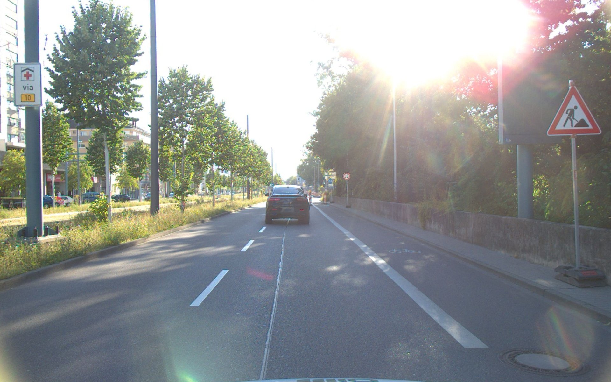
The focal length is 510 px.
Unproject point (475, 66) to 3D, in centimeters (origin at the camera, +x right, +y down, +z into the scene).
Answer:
(482, -340, 1503)

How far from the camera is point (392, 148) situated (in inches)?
1193

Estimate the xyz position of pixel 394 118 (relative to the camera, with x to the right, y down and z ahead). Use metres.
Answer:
(4.52, -3.58, 27.77)

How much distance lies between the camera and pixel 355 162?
4156 centimetres

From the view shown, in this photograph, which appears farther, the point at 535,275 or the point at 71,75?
the point at 71,75

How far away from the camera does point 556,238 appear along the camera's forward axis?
9.23 metres

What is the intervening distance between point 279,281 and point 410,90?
21890 millimetres

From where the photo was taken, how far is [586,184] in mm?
10987

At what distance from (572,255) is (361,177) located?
1475 inches

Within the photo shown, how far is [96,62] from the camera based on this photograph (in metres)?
15.0

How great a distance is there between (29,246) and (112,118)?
650cm

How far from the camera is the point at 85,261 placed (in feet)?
34.5

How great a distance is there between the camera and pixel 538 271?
8834 mm

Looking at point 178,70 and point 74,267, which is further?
point 178,70

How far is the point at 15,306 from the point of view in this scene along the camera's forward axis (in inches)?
266

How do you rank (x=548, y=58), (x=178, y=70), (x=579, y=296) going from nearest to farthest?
(x=579, y=296)
(x=548, y=58)
(x=178, y=70)

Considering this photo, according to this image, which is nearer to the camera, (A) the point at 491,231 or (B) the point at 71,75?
(A) the point at 491,231

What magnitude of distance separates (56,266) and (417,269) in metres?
6.75

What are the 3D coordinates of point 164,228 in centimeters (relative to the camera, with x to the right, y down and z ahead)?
(-508, 135, 1783)

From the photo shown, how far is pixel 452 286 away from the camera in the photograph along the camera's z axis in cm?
828

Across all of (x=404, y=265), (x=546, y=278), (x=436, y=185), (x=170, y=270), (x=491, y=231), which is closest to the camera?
(x=546, y=278)

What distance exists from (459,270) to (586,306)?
332cm

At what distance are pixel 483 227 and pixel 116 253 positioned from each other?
29.3 feet
